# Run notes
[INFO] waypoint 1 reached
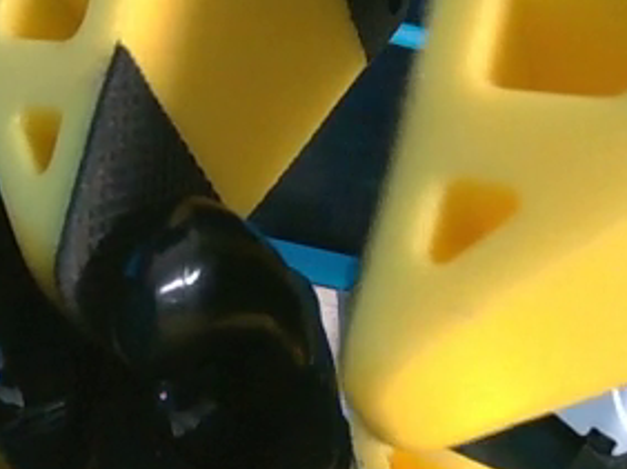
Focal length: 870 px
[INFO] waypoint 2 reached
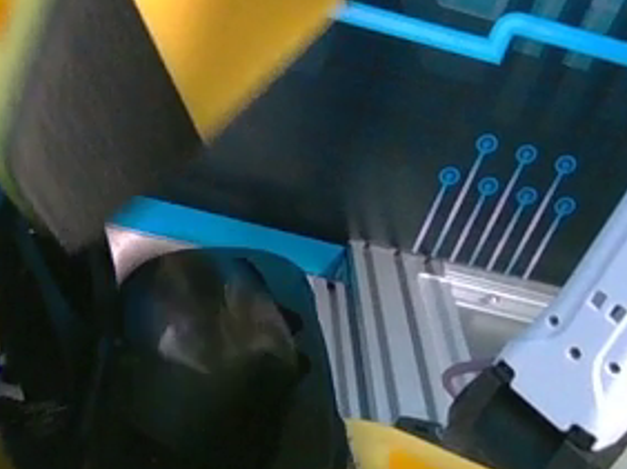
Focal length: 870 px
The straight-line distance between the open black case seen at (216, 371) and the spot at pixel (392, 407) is 591mm.
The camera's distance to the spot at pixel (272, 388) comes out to 73mm.
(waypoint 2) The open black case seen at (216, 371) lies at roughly 70mm from the camera.
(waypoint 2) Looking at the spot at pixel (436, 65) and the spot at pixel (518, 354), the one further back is the spot at pixel (436, 65).
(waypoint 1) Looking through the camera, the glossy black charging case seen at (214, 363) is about 70mm away.
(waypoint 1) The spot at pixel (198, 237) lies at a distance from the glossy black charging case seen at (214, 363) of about 10mm.
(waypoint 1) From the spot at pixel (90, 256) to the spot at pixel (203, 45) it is 24mm.
